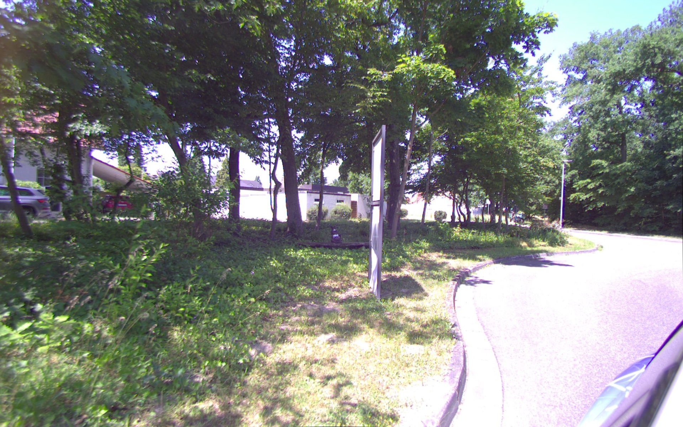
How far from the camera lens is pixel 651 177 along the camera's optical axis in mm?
27536

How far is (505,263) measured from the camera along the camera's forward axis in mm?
10423

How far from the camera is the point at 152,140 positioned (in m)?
12.3

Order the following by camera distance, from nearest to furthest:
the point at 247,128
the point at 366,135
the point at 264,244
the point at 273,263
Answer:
the point at 273,263, the point at 247,128, the point at 264,244, the point at 366,135

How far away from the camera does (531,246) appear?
13934 millimetres

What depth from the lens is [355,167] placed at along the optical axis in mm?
23176

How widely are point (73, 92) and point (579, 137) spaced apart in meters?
38.1

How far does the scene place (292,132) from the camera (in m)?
12.4

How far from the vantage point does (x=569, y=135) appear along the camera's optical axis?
3623 cm

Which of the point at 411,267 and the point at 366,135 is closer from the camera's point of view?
the point at 411,267

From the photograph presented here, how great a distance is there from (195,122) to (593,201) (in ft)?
132

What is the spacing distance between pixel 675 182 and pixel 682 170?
3.84 feet

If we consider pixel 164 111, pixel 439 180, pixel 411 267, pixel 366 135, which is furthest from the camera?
pixel 439 180

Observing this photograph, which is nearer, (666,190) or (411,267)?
(411,267)

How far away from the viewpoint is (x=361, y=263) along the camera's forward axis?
7792 millimetres

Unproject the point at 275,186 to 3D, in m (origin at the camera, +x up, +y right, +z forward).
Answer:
(0.67, -1.88, 10.86)

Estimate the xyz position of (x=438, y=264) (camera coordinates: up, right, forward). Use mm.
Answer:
(-1349, 2570, 8940)

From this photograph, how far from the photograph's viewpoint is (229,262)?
712 centimetres

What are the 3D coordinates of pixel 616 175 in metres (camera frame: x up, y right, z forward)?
(2.70, 23.35, 29.49)

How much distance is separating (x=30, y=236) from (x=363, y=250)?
8.73m

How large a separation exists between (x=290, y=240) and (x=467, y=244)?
6943 millimetres

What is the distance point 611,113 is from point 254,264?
37.2 m

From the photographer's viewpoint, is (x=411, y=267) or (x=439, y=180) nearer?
(x=411, y=267)
